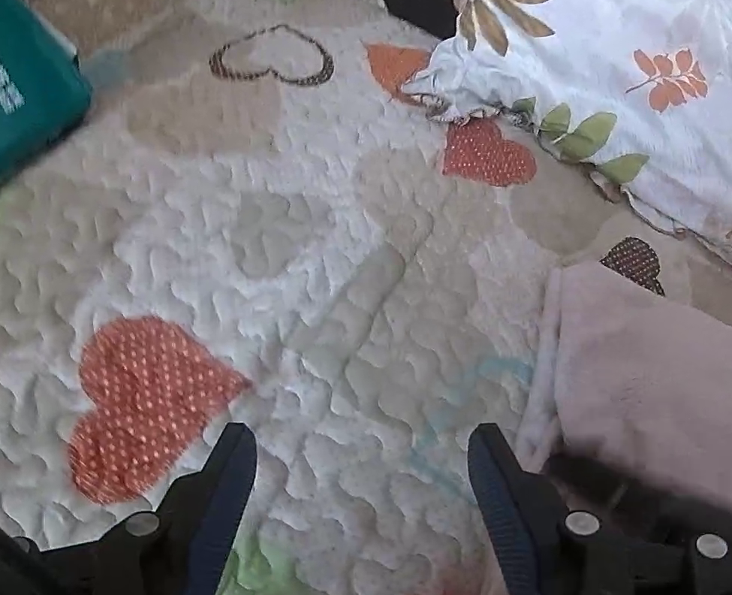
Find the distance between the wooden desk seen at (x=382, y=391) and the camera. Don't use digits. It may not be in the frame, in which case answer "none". none
